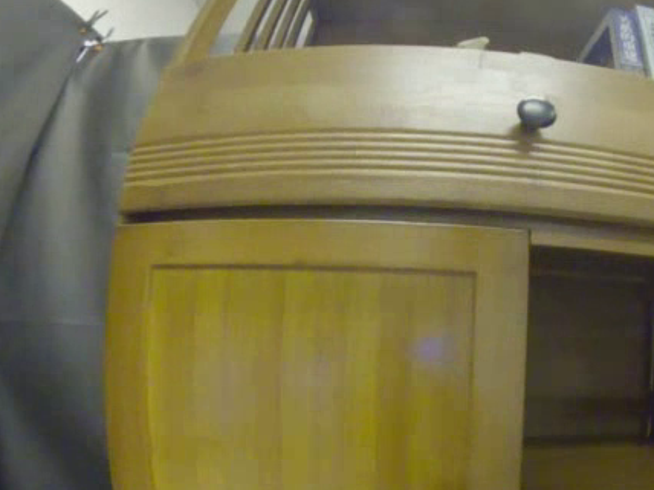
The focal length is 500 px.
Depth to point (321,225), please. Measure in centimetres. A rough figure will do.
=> 32 cm
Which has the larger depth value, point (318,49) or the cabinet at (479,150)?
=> point (318,49)
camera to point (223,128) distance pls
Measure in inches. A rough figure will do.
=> 14 in
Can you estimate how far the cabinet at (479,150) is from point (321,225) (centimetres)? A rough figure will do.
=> 12 cm
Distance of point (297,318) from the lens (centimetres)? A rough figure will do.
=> 31 cm
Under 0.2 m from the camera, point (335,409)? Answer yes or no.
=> no
